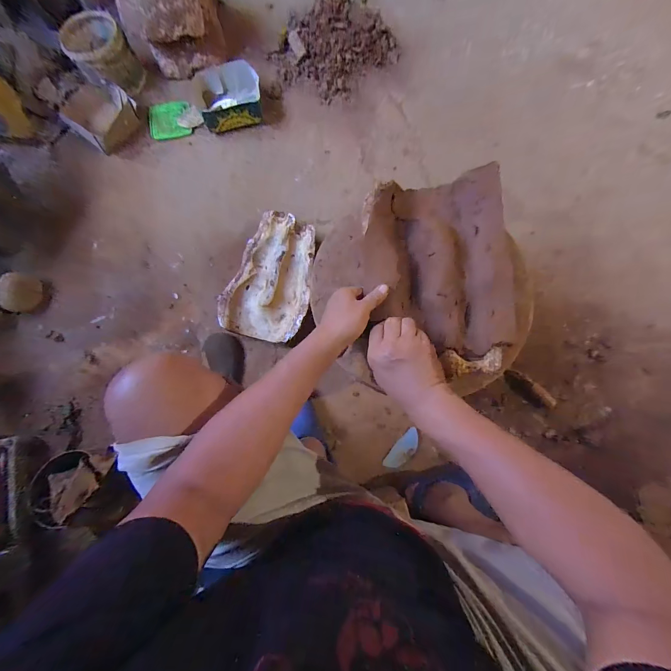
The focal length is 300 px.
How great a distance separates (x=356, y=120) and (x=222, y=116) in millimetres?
413

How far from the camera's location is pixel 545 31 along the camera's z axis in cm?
98.9

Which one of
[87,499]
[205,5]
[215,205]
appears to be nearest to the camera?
[87,499]

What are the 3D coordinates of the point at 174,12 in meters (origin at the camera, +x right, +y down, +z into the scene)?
(-0.455, -0.915, 0.842)

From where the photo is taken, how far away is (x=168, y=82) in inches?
37.91

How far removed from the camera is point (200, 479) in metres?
0.307

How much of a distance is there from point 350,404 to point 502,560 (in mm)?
433

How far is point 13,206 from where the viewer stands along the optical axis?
0.913 meters

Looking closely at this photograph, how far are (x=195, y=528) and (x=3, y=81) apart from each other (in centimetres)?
135.9

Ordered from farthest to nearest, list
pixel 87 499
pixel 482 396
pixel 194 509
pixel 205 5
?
pixel 205 5
pixel 482 396
pixel 87 499
pixel 194 509

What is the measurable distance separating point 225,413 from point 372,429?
1.692ft

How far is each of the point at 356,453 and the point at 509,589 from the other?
0.419 metres

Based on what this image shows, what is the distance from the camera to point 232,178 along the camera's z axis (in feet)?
2.960

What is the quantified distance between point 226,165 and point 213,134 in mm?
124

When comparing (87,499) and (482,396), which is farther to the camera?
(482,396)

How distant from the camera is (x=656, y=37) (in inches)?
37.75

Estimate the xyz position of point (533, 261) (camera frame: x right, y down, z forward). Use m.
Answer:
(0.575, -0.216, 0.866)

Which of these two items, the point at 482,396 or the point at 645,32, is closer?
the point at 482,396

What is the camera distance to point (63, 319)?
92.6cm

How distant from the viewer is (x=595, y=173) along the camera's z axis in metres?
0.930

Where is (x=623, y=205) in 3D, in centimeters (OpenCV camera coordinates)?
(87.8, -39.7, 90.8)

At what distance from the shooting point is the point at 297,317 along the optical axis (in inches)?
29.28
